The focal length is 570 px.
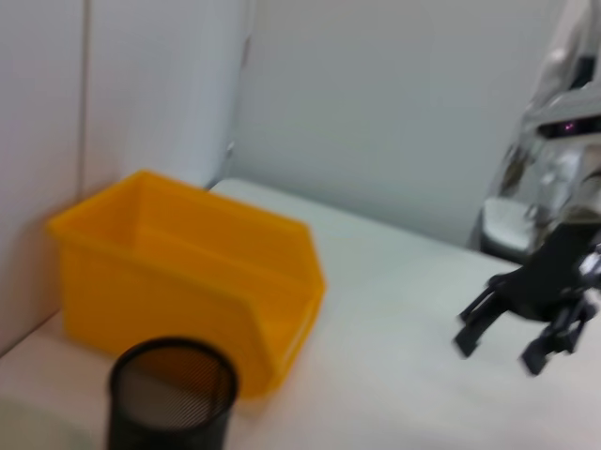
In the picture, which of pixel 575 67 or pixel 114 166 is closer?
pixel 114 166

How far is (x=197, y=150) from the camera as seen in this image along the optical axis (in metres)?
0.79

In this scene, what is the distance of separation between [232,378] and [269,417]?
12.5cm

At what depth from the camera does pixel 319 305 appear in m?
0.56

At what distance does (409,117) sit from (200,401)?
1.764ft

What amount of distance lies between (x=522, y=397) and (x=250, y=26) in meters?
0.60

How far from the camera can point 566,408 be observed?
57.1 centimetres

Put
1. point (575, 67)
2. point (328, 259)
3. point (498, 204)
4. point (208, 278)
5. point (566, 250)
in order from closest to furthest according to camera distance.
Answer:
point (566, 250)
point (208, 278)
point (328, 259)
point (575, 67)
point (498, 204)

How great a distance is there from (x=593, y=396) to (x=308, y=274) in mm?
323

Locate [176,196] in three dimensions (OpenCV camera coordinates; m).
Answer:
(-0.117, -0.031, 0.570)

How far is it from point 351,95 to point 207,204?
0.35 meters

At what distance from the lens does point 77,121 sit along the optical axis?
48.9 cm

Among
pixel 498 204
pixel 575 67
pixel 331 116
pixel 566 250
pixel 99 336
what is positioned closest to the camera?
pixel 566 250

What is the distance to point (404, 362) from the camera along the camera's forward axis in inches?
23.07

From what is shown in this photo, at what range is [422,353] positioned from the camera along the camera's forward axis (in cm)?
60.3

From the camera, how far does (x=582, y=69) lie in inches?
72.93

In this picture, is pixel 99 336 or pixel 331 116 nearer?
pixel 99 336

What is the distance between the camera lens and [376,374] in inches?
22.09

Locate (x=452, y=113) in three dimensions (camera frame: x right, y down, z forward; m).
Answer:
(0.219, -0.157, 0.796)

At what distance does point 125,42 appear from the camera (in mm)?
521

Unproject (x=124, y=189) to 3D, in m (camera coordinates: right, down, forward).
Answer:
(-0.163, -0.036, 0.551)

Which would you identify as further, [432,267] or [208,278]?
[432,267]

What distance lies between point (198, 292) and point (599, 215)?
0.31 meters
